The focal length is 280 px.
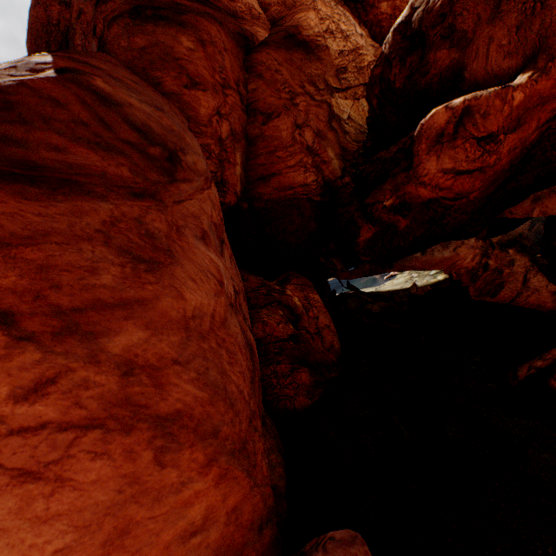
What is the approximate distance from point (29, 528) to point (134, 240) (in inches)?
238

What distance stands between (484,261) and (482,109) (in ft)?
28.2

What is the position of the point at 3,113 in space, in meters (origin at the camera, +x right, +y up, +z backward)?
(-7.16, 4.30, -7.26)

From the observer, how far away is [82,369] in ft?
19.1

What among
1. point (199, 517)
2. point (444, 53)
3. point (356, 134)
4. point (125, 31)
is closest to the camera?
point (199, 517)

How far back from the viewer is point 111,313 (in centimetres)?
633

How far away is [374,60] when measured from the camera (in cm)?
2006

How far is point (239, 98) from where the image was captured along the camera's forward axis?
1577 cm

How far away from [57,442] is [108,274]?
11.3 ft

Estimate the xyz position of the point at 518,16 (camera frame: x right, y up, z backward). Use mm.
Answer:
(7777, 8452, -9000)

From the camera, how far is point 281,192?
17203mm

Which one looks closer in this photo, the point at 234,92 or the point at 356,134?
the point at 234,92

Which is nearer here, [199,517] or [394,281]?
[199,517]

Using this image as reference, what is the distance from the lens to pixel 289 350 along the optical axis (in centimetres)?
1400

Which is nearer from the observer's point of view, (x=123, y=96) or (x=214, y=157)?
(x=123, y=96)

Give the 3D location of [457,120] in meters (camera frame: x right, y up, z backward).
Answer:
(6.44, 5.66, -9.98)

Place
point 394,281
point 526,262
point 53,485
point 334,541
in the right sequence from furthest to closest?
point 394,281 > point 526,262 > point 334,541 > point 53,485

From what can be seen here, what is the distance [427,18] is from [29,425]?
18.2 meters

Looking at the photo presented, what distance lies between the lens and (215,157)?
15219 millimetres

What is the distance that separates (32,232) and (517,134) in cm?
1517

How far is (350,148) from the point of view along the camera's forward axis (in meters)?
18.6

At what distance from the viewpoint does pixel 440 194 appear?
450 inches

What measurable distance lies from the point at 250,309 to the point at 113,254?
8671 millimetres
